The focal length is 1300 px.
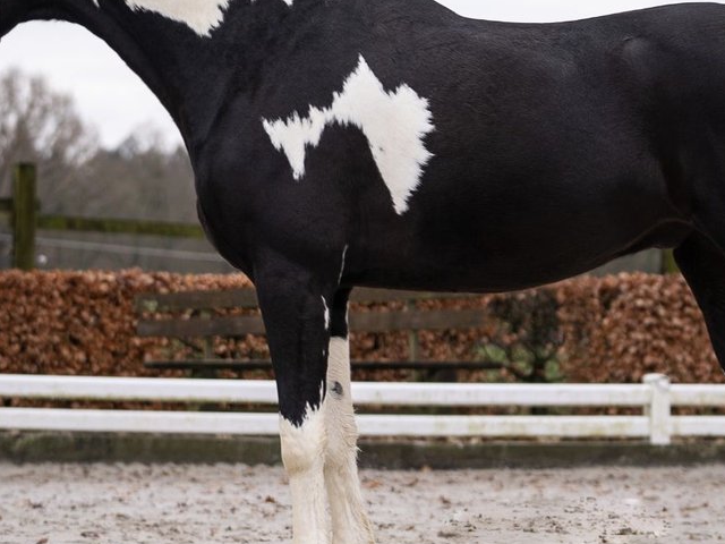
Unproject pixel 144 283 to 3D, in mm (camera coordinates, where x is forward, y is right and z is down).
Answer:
(10292, -1714, 92)

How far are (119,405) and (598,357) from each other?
3.84 meters

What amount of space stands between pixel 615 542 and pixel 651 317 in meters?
4.23

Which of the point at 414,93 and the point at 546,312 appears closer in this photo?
the point at 414,93

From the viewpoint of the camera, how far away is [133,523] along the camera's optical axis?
6.80 m

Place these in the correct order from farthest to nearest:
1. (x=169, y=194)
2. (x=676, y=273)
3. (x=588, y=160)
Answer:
1. (x=169, y=194)
2. (x=676, y=273)
3. (x=588, y=160)

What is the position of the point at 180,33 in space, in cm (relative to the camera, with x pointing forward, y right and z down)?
(462, -65, -85)

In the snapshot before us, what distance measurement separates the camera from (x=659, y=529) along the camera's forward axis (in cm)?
678

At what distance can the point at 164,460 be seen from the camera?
29.9 ft

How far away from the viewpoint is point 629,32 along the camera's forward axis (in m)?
4.37

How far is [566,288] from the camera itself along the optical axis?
10440 millimetres

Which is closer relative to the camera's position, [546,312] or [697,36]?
[697,36]

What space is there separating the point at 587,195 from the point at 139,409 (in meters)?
6.39

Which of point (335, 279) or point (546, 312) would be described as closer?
point (335, 279)

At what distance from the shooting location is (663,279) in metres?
10.4

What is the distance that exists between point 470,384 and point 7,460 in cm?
323

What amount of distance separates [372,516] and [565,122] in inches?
137

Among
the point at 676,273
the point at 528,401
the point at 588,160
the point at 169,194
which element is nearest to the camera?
the point at 588,160

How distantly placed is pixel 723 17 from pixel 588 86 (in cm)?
52

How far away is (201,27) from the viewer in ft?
15.1

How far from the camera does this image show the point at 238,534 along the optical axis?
21.3 feet

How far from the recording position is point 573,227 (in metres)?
4.32

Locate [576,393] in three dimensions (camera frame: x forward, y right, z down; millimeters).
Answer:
(9205, 1509, 859)
